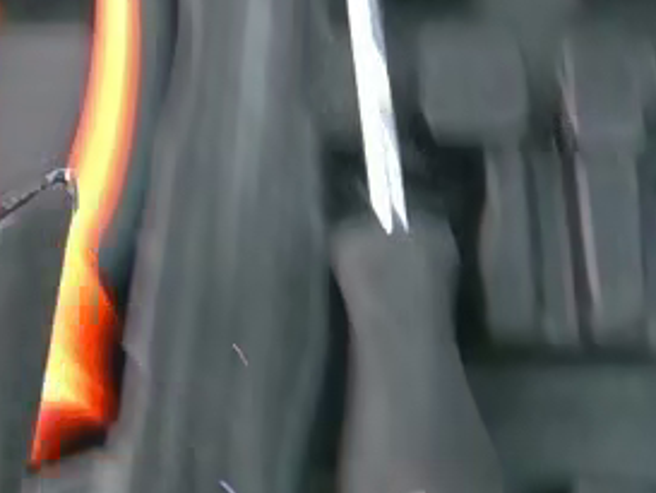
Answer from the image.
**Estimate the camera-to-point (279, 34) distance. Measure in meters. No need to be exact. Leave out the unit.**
0.15

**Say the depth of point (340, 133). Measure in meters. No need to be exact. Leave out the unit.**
0.15

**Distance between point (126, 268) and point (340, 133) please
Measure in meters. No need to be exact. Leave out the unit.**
0.04

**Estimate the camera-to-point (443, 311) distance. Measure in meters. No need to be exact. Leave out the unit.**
0.13

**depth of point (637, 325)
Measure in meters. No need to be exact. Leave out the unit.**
0.14

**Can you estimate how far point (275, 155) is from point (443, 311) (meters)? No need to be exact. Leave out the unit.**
0.03

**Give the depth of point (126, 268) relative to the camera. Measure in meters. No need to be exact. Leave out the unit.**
0.14

